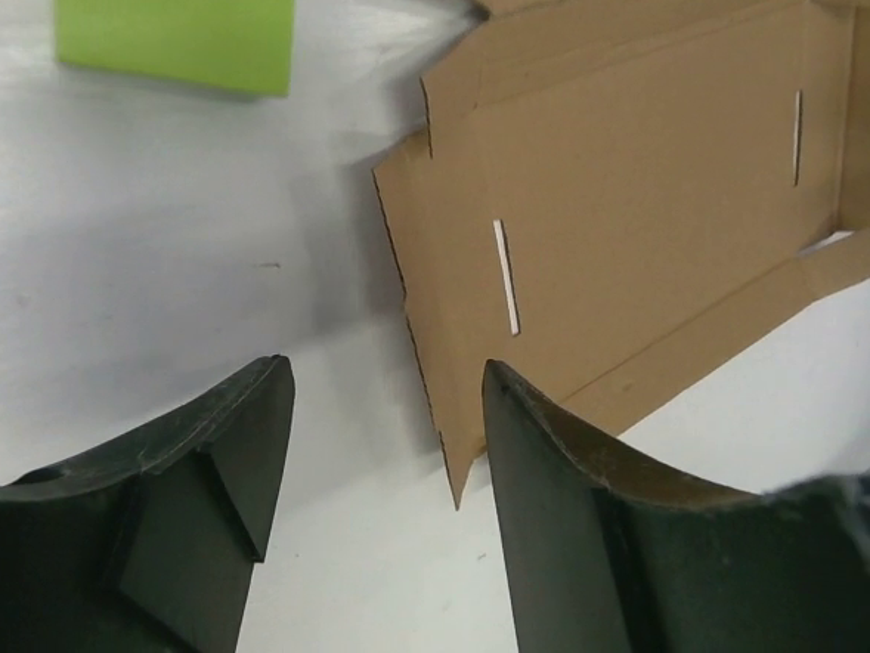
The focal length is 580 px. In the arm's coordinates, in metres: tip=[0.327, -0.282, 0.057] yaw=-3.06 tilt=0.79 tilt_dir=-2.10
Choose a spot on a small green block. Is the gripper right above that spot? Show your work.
Small green block: at (136, 14)
Going straight down, the gripper lands at: (317, 319)
Gap right in the image ≈ -0.048 m
Gap up in the image ≈ 0.083 m
Image right, in the arm's axes = (cos(yaw), sin(yaw)) = (cos(-3.06), sin(-3.06)) = (-0.997, -0.082)
Image up, in the arm's axes = (-sin(yaw), cos(yaw)) = (0.082, -0.997)
Move = gap right × image right + gap up × image up = -0.048 × (-0.997, -0.082) + 0.083 × (0.082, -0.997) = (0.055, -0.079) m
Goal = tip + move = (0.327, -0.282) + (0.055, -0.079) = (0.382, -0.361) m
Length of the move = √(0.055² + (-0.079)²) = 0.096 m
Lined up (within 0.02 m)? 0.096 ≥ 0.02, so no
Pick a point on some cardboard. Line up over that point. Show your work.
Cardboard: at (652, 113)
Going straight down, the gripper lands at: (317, 319)
Gap right in the image ≈ 0.150 m
Gap up in the image ≈ 0.069 m
Image right, in the arm's axes = (cos(yaw), sin(yaw)) = (cos(-3.06), sin(-3.06)) = (-0.997, -0.082)
Image up, in the arm's axes = (-sin(yaw), cos(yaw)) = (0.082, -0.997)
Move = gap right × image right + gap up × image up = 0.150 × (-0.997, -0.082) + 0.069 × (0.082, -0.997) = (-0.144, -0.081) m
Goal = tip + move = (0.327, -0.282) + (-0.144, -0.081) = (0.183, -0.363) m
Length of the move = √((-0.144)² + (-0.081)²) = 0.165 m
Lined up before moving (within 0.02 m)? 0.165 ≥ 0.02, so no
